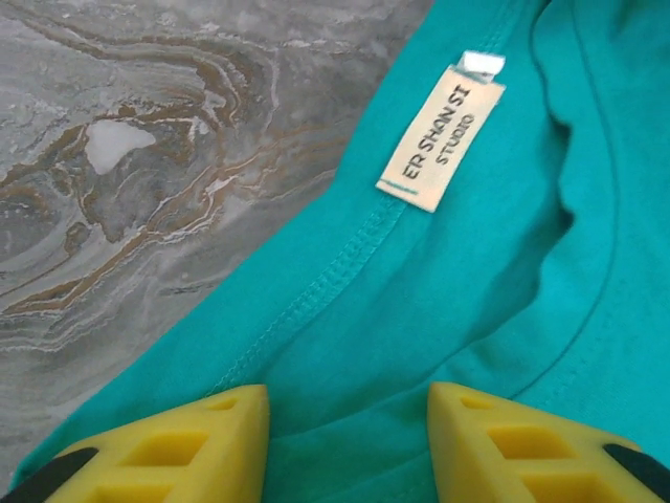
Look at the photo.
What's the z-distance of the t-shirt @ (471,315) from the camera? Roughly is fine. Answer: About 10 centimetres
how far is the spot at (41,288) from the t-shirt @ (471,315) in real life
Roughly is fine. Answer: About 12 centimetres
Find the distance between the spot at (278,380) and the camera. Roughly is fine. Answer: About 9 centimetres
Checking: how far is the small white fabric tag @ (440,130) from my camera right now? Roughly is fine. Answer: About 10 centimetres
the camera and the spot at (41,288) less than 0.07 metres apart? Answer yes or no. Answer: No
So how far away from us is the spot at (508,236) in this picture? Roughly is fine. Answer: About 10 centimetres
